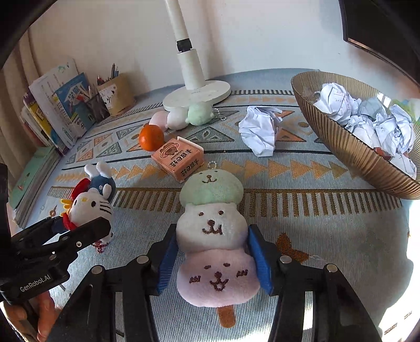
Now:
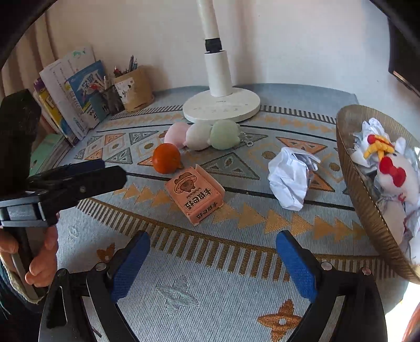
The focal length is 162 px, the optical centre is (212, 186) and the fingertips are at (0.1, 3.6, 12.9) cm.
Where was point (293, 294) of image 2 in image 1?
[284, 228]
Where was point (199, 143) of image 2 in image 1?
[179, 123]
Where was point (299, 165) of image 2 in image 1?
[264, 117]
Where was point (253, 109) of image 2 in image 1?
[224, 93]
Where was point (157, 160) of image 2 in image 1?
[144, 138]
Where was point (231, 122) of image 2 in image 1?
[205, 103]
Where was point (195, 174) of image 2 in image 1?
[177, 142]
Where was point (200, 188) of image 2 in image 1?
[182, 150]
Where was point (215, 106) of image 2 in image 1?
[190, 96]
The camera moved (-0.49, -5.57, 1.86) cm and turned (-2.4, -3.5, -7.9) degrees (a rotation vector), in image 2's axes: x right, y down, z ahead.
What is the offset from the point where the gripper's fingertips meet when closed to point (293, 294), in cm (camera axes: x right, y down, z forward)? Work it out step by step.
In image 1: (284, 228)
Lens distortion: too large to triangulate
Estimated depth ≈ 10.7 cm
Right of the camera ≈ 7.2 cm
Down from the camera ≈ 9.5 cm
From the fingertips = (right, down, depth) - fingertips = (7.2, 9.5, 10.7) - (0.1, 3.6, 12.9) = (7.1, 5.9, -2.2) cm
Between the fingers? no
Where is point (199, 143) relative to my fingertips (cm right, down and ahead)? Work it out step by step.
In image 1: (179, 123)
Lens distortion: too large to triangulate
Estimated depth ≈ 21.7 cm
Right of the camera = (x - centre x) · depth / focal length = (199 - 212) · 21.7 / 162 = -1.7 cm
Down from the camera = (y - centre y) · depth / focal length = (143 - 186) · 21.7 / 162 = -5.8 cm
From the fingertips = (right, down, depth) - fingertips = (-1.7, -5.8, 21.7) - (0.1, 3.6, 12.9) = (-1.8, -9.4, 8.8) cm
Between the fingers? no
